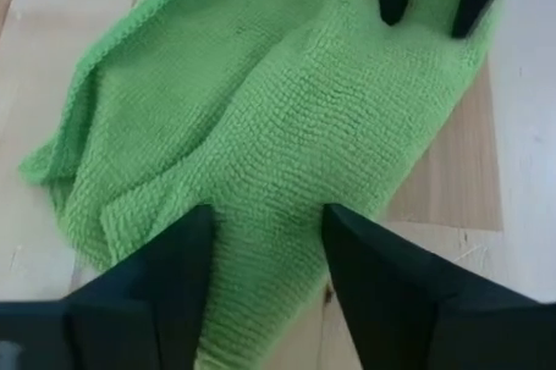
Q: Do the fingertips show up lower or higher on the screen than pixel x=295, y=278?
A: higher
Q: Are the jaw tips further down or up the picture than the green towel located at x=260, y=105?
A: down
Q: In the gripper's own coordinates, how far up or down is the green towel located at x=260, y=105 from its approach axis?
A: 2.7cm up
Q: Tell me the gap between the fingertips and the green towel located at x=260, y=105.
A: 3.7cm
